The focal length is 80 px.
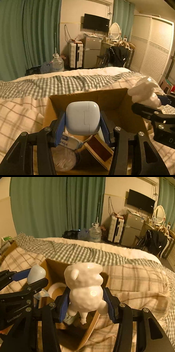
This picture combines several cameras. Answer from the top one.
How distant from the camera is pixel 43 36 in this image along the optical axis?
4.961 feet

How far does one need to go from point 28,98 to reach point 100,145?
27.6cm

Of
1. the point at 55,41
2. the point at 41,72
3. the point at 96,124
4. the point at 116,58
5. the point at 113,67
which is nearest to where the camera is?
the point at 96,124

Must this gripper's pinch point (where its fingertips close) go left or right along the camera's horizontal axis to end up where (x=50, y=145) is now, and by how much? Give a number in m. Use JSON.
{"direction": "left", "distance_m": 0.025}

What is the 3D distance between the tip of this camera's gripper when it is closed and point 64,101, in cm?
9.2

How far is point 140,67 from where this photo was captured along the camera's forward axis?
2146mm

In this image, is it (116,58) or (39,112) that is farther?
(116,58)

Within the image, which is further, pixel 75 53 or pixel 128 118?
pixel 75 53

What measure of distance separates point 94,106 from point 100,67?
131.1 centimetres

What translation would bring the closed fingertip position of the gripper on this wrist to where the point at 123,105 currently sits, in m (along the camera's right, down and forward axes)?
(0.120, 0.012, 0.103)

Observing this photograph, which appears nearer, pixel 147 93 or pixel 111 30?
pixel 147 93

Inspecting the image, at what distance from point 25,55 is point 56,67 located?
1.034m

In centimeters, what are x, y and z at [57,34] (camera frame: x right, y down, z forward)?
(-68.8, -129.1, 162.5)

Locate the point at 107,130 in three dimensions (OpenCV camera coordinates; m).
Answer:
(0.022, 0.045, 0.077)

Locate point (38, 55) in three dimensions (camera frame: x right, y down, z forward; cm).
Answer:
(-124.8, -85.3, 174.3)

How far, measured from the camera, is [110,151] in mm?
105

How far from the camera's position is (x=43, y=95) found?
0.942 ft

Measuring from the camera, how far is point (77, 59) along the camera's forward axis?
175.8 centimetres

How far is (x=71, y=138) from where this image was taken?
12.7 centimetres

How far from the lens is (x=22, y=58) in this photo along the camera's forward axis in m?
1.362

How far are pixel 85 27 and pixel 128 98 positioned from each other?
213.2 cm

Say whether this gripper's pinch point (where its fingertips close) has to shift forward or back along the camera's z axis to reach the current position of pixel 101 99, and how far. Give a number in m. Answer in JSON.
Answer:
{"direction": "forward", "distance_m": 0.094}

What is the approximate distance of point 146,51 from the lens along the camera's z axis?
179.5cm

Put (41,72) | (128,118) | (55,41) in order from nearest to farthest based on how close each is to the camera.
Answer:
(128,118) → (41,72) → (55,41)

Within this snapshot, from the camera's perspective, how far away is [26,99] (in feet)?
0.781

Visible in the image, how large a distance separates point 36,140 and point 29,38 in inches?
88.32

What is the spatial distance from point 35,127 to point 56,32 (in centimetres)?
210.8
